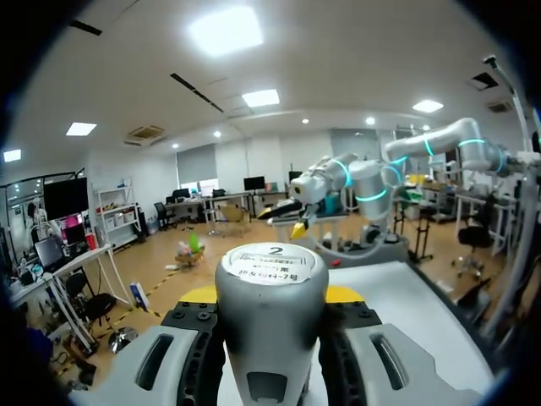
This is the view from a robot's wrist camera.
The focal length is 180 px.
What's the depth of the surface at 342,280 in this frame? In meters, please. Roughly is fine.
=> ~0.54 meters.
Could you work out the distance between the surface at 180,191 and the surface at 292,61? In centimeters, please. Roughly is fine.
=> ~497 centimeters.
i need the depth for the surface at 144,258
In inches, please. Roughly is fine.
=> ~103 inches.
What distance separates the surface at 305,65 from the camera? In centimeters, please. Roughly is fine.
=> ~183 centimeters.
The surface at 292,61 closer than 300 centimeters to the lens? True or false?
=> True.
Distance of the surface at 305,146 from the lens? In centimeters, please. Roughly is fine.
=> ~491 centimeters.
